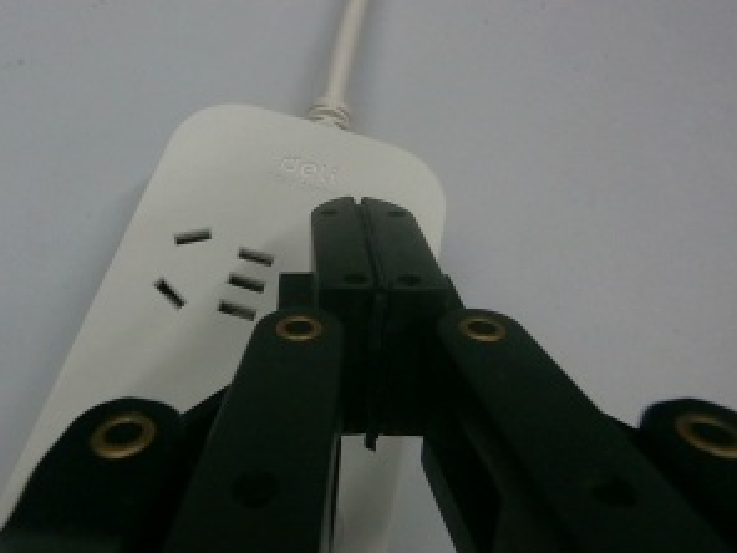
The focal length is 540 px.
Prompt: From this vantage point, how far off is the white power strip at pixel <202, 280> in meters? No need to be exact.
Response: 0.11 m

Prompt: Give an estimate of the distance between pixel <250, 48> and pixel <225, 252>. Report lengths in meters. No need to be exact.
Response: 0.10 m

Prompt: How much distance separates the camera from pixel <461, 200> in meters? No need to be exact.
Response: 0.18 m

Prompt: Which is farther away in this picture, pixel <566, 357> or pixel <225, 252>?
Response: pixel <566, 357>

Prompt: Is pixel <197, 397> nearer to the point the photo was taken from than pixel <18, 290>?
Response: yes

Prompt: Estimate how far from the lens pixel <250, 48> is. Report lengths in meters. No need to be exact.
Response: 0.18 m

